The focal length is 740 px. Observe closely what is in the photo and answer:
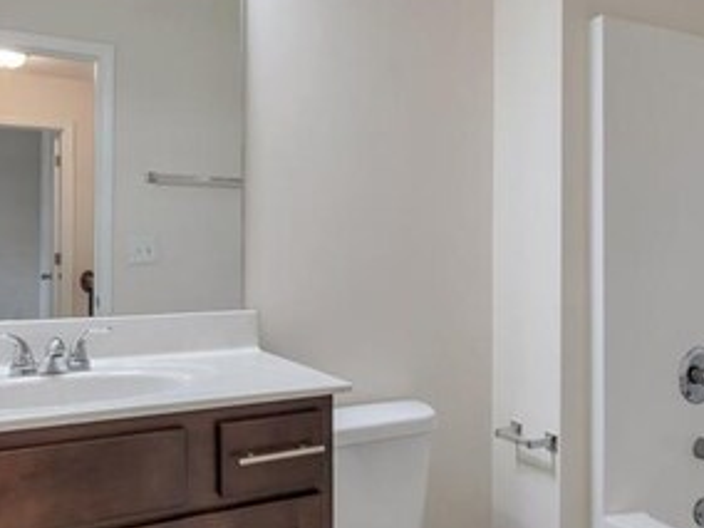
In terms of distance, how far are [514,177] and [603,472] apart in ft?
2.83

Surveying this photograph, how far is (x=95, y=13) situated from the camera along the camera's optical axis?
1.78m

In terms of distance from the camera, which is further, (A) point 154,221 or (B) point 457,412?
(B) point 457,412

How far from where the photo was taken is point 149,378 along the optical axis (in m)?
1.61

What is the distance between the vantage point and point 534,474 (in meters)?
2.06

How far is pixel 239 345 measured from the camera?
186 cm

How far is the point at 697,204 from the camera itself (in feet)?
7.01

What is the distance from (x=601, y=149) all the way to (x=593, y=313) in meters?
0.45

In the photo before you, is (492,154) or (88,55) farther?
(492,154)

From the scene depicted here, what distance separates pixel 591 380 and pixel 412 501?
60cm

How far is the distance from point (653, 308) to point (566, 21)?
2.74ft

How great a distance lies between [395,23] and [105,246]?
0.98 m

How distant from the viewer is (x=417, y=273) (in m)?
2.10

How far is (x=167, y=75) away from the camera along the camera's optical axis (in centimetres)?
185

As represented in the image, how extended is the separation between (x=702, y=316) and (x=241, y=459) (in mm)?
1492

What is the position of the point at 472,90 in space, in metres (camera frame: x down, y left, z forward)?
(-0.52, -0.37, 2.19)

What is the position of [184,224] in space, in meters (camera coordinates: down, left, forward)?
(-0.10, 0.40, 1.85)

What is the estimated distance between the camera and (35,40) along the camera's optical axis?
1724 millimetres

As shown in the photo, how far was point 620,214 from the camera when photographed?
199 centimetres

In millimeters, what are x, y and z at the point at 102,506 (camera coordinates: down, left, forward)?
(392, 397, 1235)
